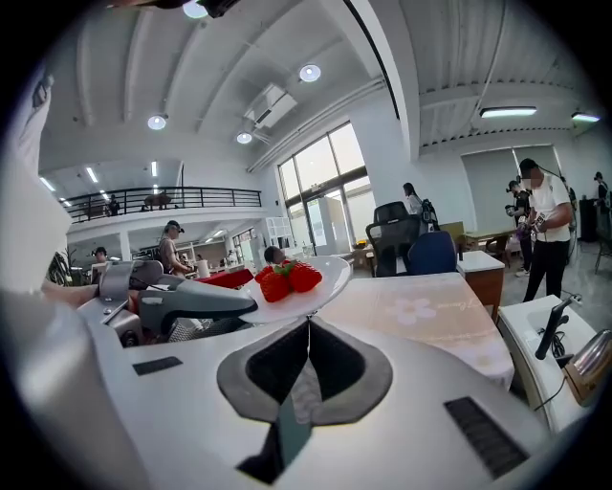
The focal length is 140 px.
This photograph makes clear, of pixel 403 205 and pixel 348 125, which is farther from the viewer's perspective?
pixel 348 125

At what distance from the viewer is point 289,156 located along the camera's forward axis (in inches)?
209.16

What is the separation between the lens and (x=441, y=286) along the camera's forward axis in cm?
48.6

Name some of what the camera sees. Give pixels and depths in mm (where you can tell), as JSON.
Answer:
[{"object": "table", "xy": [421, 316], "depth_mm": 374}, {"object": "plate", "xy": [324, 278]}]

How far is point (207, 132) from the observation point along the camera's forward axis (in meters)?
4.092

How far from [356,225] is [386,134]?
9.092 feet

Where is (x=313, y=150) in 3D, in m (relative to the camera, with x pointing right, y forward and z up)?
(0.147, 4.804, 3.516)

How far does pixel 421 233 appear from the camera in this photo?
1206mm

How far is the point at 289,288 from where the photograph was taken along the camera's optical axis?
156 millimetres

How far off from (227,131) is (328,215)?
5406 millimetres

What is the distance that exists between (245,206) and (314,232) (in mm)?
3037

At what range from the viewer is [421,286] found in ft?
1.829

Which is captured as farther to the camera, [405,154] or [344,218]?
[344,218]

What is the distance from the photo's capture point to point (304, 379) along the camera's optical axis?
36.2cm

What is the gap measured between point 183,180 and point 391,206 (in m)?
6.314

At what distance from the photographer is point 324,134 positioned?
4404 mm

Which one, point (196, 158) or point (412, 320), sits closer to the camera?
point (412, 320)

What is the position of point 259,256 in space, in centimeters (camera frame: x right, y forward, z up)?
(-194.2, 546.5, -42.3)
